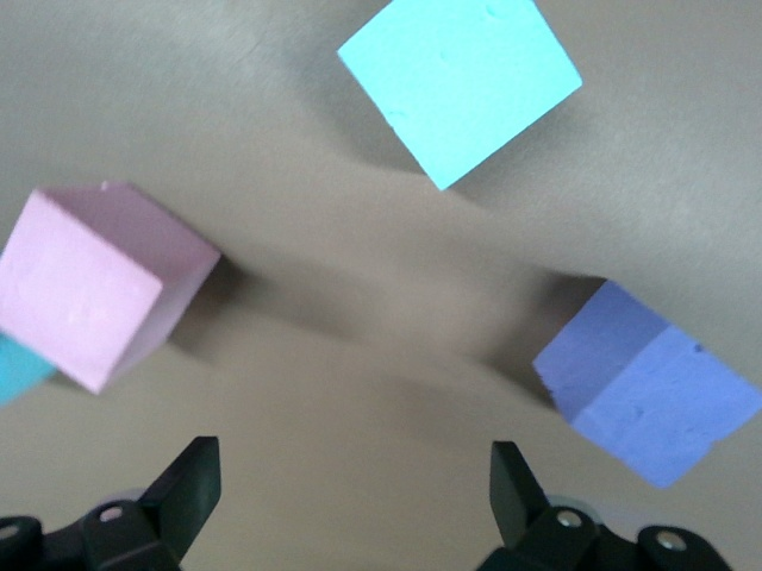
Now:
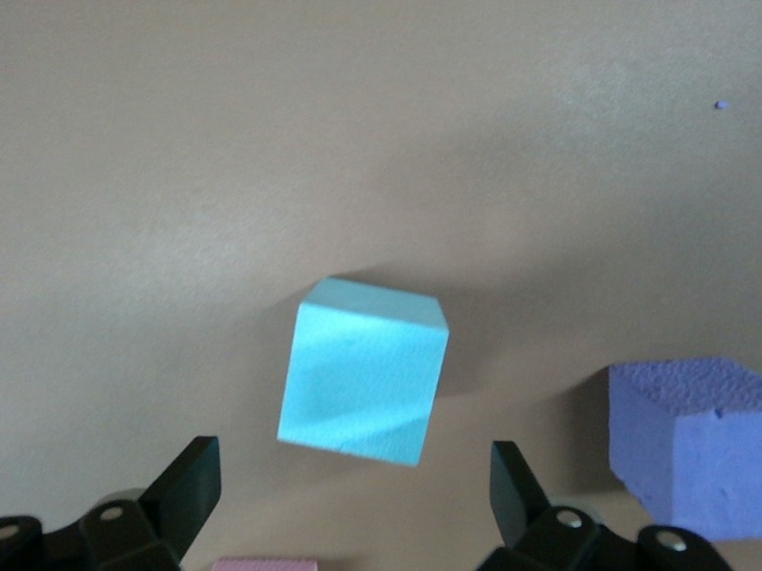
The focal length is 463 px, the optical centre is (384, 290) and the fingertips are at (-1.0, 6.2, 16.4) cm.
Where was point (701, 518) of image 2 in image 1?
[606, 420]
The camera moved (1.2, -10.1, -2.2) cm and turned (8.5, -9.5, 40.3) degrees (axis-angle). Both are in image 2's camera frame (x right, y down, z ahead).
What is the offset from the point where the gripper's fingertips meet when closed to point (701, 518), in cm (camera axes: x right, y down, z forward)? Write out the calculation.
Same point in image 1: (606, 420)
Lens distortion: small
Corrected for the turn = (606, 420) rotated by (-8.5, 9.5, -40.3) degrees = (775, 278)
Disparity in y = 278 - 518 = -240 px
Pixels from centre = 278 - 290 = -12 px
Depth = (focal length × move down - pixels from centre × move ahead) / disparity = (463 × (-10.1) - (-12) × (-2.2)) / (-240) = (-4676.3 - 26.4) / (-240) = -4702.7 / (-240) = 19.6 cm
Right of the camera ≈ 13.6 cm
Down from the camera ≈ 9.8 cm
Offset = (right, down, depth) - fingertips = (13.6, 9.8, 19.6) - (-1.0, 6.2, 16.4) = (14.6, 3.6, 3.2) cm
If I closed now, would that point be between the fingertips? no
